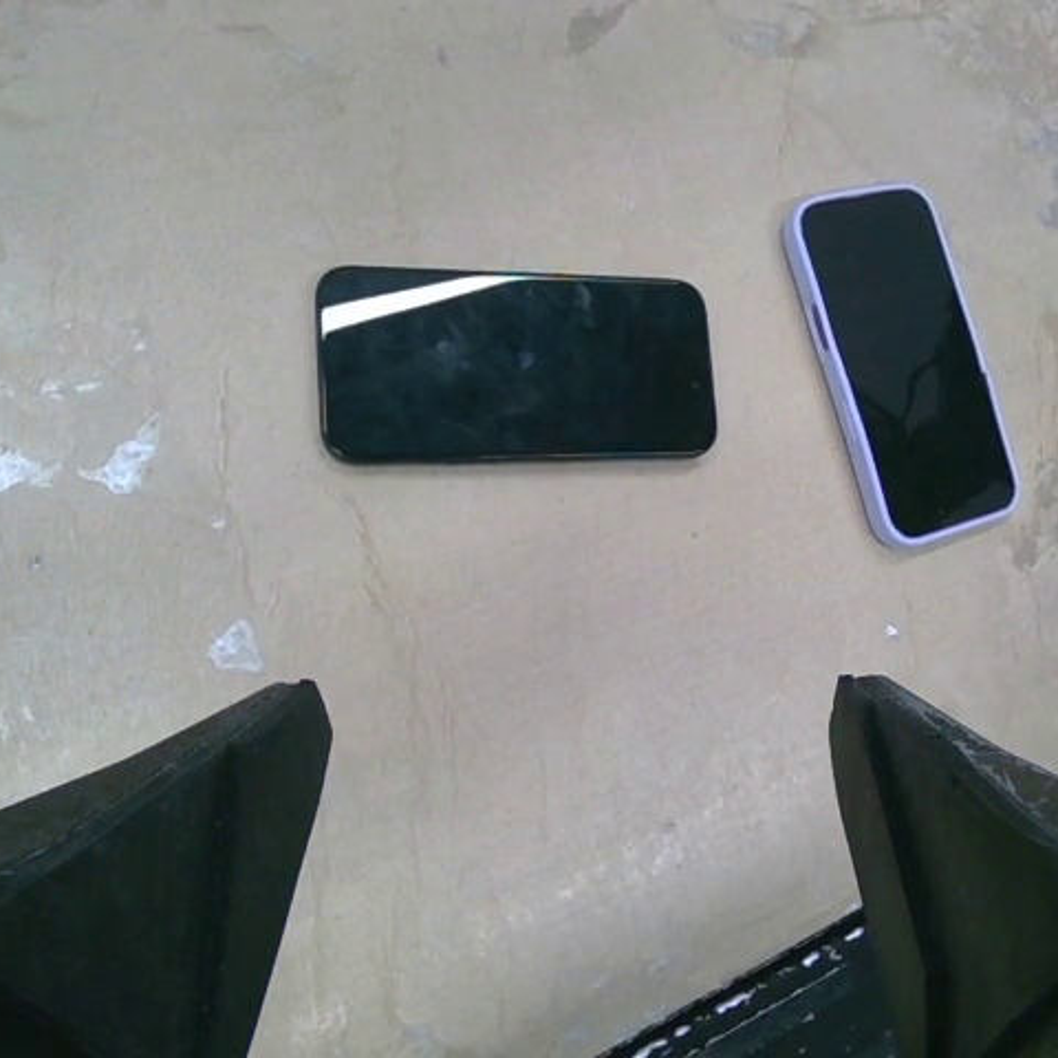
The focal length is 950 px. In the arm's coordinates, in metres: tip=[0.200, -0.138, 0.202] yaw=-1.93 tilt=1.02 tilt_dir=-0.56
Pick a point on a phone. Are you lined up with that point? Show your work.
Phone: pixel (483, 364)
Where the gripper would land if it went straight down: (430, 693)
Error right in the picture ≈ 0.014 m
Error up in the picture ≈ 0.116 m
Picture right, in the arm's axes = (cos(yaw), sin(yaw)) = (cos(-1.93), sin(-1.93)) = (-0.352, -0.936)
Picture up, in the arm's axes = (-sin(yaw), cos(yaw)) = (0.936, -0.352)
Move = error right * picture right + error up * picture up = 0.014 * (-0.352, -0.936) + 0.116 * (0.936, -0.352) = (0.104, -0.054) m
Target = tip + move = (0.200, -0.138) + (0.104, -0.054) = (0.304, -0.192) m
Distance to move = sqrt(0.104^2 + (-0.054)^2) = 0.117 m
Lined up (within 0.02 m)? 0.117 >= 0.02, so no
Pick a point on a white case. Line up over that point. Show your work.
White case: pixel (887, 530)
Where the gripper would land if it went straight down: (430, 693)
Error right in the picture ≈ 0.181 m
Error up in the picture ≈ 0.066 m
Picture right, in the arm's axes = (cos(yaw), sin(yaw)) = (cos(-1.93), sin(-1.93)) = (-0.352, -0.936)
Picture up, in the arm's axes = (-sin(yaw), cos(yaw)) = (0.936, -0.352)
Move = error right * picture right + error up * picture up = 0.181 * (-0.352, -0.936) + 0.066 * (0.936, -0.352) = (-0.002, -0.193) m
Target = tip + move = (0.200, -0.138) + (-0.002, -0.193) = (0.198, -0.331) m
Distance to move = sqrt((-0.002)^2 + (-0.193)^2) = 0.193 m
Lined up before the move (within 0.02 m)? 0.193 >= 0.02, so no
